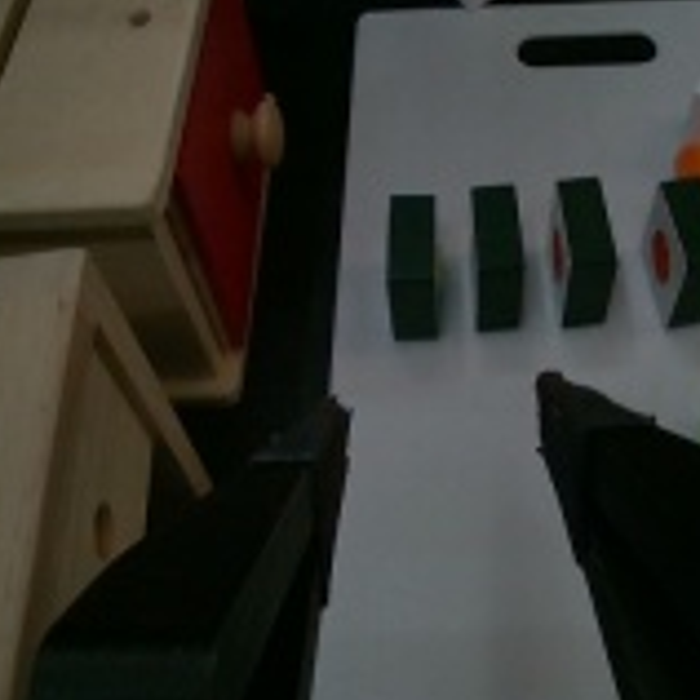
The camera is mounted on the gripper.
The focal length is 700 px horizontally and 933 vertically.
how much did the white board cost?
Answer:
i can't tell the price from a photo.
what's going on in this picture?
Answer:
a dark gripper reaches over a white board with a row of green toy pieces on it, next to some light wooden furniture-like items, one with a red front.
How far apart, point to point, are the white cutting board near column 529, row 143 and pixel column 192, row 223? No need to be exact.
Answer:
Around 7 in.
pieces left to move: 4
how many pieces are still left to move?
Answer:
there are 4 pieces left to move.
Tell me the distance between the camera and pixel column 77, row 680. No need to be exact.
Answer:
Around 3 in.
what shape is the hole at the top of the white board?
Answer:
it's a long slot with rounded ends.
